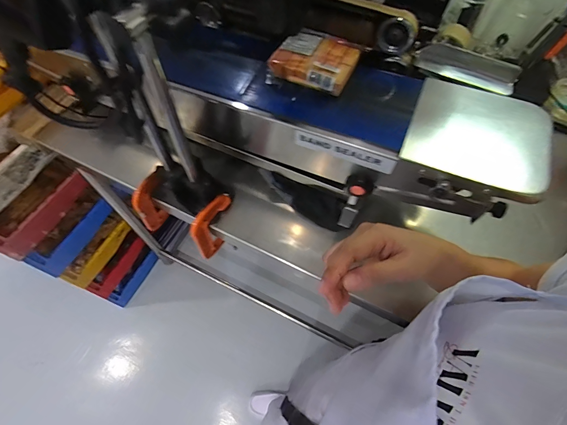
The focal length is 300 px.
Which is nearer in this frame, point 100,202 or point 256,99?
point 256,99

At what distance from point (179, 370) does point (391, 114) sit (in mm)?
1216

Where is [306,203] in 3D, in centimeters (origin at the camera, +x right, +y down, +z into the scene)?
(3.9, -1.5, 51.4)

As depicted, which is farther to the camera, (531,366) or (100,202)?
(100,202)

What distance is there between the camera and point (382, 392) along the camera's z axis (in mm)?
238

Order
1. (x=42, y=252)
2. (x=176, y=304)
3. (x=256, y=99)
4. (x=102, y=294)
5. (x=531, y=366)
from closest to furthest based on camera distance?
(x=531, y=366)
(x=256, y=99)
(x=42, y=252)
(x=102, y=294)
(x=176, y=304)

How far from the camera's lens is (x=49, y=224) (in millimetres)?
760

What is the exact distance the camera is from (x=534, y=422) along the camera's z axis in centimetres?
16.1

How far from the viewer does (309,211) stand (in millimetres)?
506

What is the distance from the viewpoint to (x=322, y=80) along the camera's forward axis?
1.252 ft

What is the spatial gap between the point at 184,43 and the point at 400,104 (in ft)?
1.064

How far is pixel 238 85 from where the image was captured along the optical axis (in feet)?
1.346

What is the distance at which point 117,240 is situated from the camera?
3.327 ft

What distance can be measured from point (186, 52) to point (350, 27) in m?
0.238

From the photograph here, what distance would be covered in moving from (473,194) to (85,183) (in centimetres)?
87.6

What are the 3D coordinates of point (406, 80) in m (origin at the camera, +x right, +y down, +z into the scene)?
(0.169, -0.182, 0.414)

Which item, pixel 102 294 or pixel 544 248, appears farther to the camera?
pixel 102 294

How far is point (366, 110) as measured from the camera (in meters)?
0.388

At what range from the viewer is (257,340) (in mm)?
1243

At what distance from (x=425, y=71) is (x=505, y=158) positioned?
0.514ft

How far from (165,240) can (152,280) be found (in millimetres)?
175

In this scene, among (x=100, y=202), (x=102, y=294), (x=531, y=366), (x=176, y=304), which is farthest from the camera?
(x=176, y=304)

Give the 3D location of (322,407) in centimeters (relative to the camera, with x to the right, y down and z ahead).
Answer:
(4.8, 24.1, 37.0)
